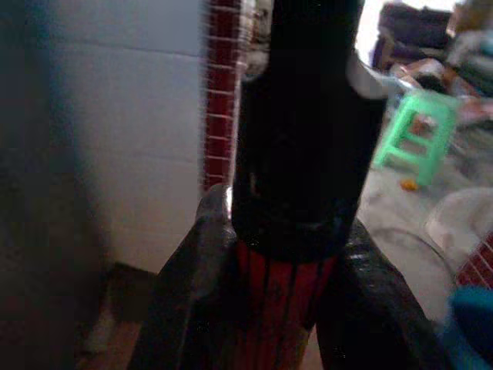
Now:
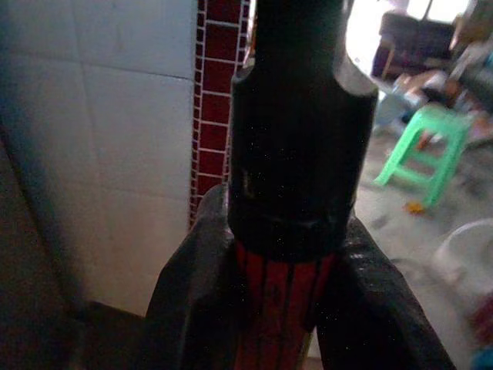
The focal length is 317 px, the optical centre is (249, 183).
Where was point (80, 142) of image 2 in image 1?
[109, 114]
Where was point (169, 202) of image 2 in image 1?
[184, 165]
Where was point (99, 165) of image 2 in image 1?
[125, 134]
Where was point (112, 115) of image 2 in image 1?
[136, 89]
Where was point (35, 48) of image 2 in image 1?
[75, 35]
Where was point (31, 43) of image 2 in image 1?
[72, 31]
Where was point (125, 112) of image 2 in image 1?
[147, 86]
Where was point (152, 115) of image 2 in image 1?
[169, 87]
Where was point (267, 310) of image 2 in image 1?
on the gripper
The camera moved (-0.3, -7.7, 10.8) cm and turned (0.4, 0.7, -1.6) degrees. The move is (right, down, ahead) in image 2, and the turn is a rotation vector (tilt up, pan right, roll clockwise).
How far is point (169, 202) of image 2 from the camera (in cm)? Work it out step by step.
Same point in image 1: (184, 165)
Lens distortion: small
With the camera's turn undone = (184, 165) rotated by (-0.4, -0.7, 1.6) degrees = (180, 165)
Disparity in y = 165 - 202 = -37 px
Pixels from centre = 165 - 183 = -18 px
Depth = (focal length * move down - pixels from centre * move ahead) / disparity = (317 * (-7.7) - (-18) * 10.8) / (-37) = (-2440.9 - (-194.4)) / (-37) = -2246.5 / (-37) = 60.7 cm
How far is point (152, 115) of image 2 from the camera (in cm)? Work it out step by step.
Same point in image 1: (169, 87)
Lens distortion: small
With the camera's turn undone = (169, 87) rotated by (-0.4, -0.7, 1.6) degrees = (168, 87)
Disparity in y = 87 - 115 = -28 px
Pixels from centre = 87 - 183 = -96 px
Depth = (focal length * move down - pixels from centre * move ahead) / disparity = (317 * (-7.7) - (-96) * 10.8) / (-28) = (-2440.9 - (-1036.8)) / (-28) = -1404.1 / (-28) = 50.1 cm
